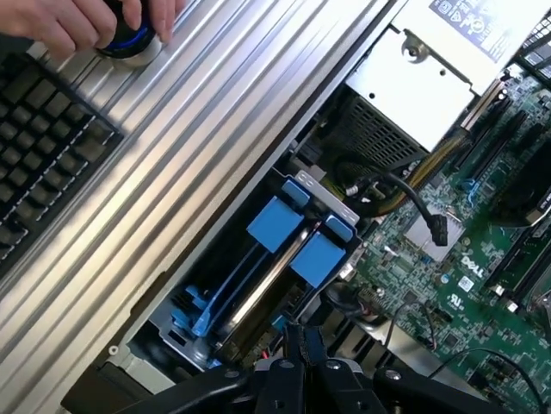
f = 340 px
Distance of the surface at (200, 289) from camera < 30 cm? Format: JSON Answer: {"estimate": true}
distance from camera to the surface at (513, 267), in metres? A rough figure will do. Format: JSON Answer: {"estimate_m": 0.32}
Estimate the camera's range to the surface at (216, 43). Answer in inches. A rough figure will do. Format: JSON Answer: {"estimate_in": 14}
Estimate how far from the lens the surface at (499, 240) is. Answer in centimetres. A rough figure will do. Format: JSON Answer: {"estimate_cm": 34}
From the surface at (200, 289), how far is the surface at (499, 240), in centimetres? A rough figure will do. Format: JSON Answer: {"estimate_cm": 30}
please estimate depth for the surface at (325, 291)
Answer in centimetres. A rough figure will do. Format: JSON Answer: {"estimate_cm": 32}
